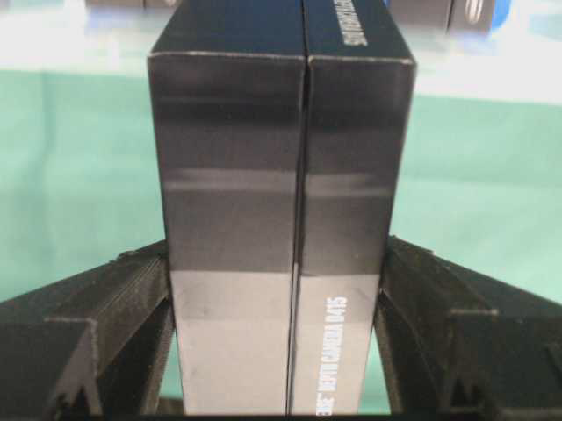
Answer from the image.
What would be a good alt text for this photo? A robot gripper holds a dark and silvery box above a green surface.
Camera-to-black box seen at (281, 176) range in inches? 4.7 inches
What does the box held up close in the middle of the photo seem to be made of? Cardboard
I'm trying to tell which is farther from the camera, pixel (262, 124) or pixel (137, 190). Pixel (137, 190)
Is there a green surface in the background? Yes, there is.
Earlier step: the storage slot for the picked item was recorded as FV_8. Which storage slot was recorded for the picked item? FV_8
